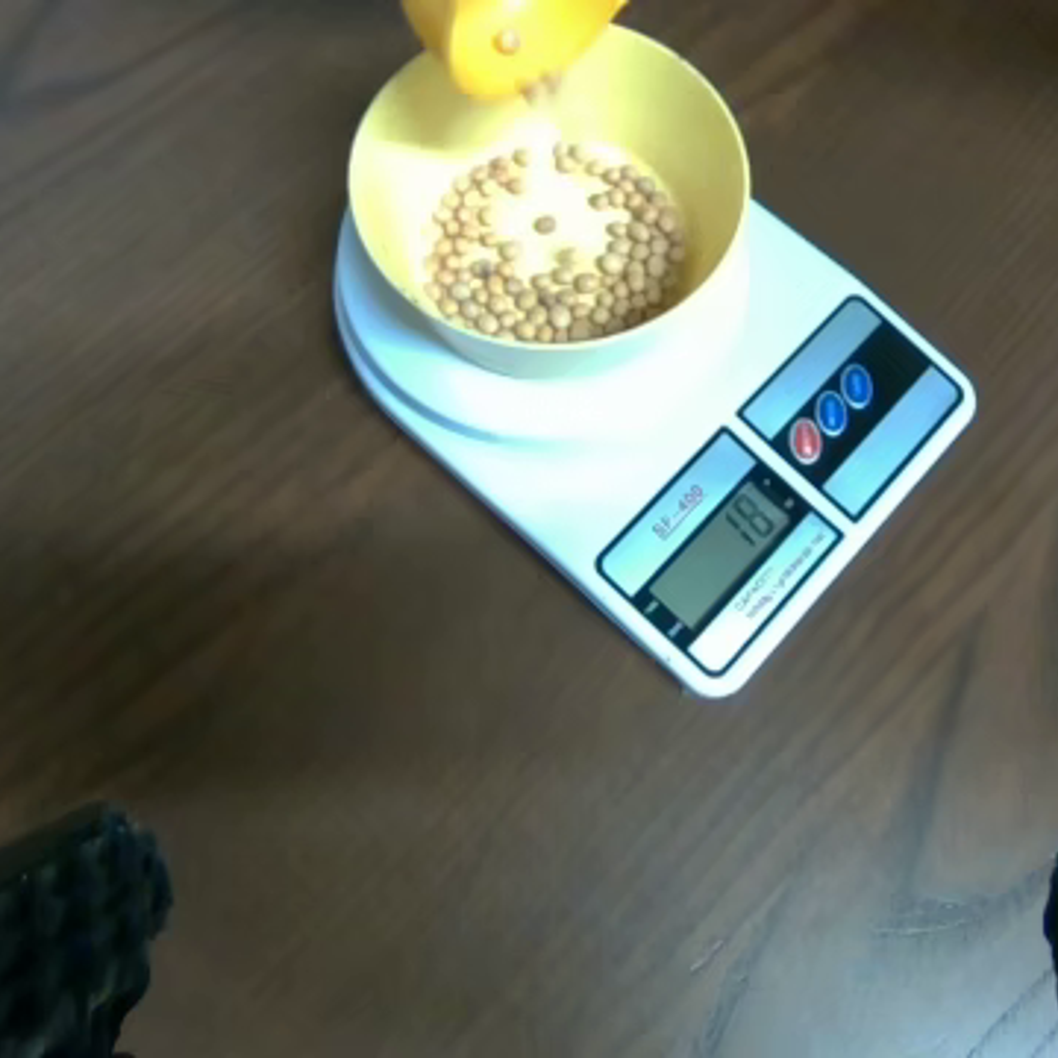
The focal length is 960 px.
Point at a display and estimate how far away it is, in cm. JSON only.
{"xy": [742, 530], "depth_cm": 31.7}
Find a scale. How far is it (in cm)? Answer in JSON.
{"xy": [703, 471], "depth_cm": 32.0}
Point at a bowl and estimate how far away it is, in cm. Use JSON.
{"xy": [639, 101], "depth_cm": 31.3}
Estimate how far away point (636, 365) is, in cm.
30.6
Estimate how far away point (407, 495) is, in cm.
33.5
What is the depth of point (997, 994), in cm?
29.0
